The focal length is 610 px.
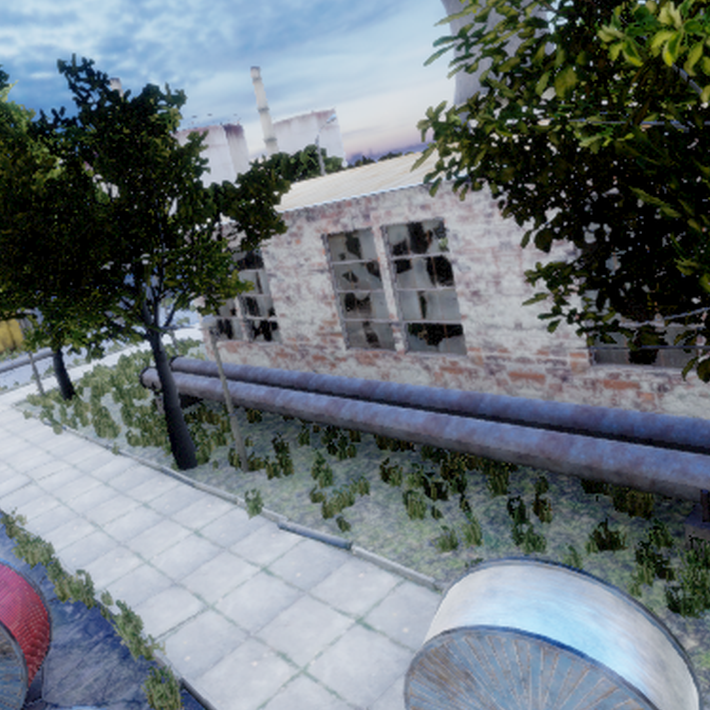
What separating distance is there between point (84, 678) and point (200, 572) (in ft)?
7.53

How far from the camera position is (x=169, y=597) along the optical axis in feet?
30.1

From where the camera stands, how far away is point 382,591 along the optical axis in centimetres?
867

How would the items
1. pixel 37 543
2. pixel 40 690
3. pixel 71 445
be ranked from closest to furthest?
1. pixel 40 690
2. pixel 37 543
3. pixel 71 445

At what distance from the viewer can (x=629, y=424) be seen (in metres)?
9.50

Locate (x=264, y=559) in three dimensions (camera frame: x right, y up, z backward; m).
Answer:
(-1.51, -3.23, -9.79)

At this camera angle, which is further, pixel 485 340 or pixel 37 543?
pixel 485 340

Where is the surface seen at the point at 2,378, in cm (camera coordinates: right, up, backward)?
(-1699, -118, -2711)

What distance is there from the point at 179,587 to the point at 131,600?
0.75m

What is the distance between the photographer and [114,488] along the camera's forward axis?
13.2m

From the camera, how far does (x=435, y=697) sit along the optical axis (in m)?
5.32

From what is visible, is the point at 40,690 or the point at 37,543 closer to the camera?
the point at 40,690

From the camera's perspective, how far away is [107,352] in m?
28.4

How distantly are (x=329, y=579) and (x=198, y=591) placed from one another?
6.67 feet

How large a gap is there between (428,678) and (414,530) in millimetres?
4657

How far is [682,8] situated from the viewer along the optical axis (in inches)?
116

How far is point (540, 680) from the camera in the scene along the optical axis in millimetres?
4812

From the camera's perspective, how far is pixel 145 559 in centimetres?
1031

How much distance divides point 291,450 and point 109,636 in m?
5.78

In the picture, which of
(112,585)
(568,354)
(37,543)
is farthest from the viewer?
(568,354)

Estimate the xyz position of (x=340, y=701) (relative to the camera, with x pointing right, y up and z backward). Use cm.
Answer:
(-22, -380, -701)

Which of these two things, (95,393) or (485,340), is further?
(95,393)

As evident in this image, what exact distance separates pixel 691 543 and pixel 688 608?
98 centimetres
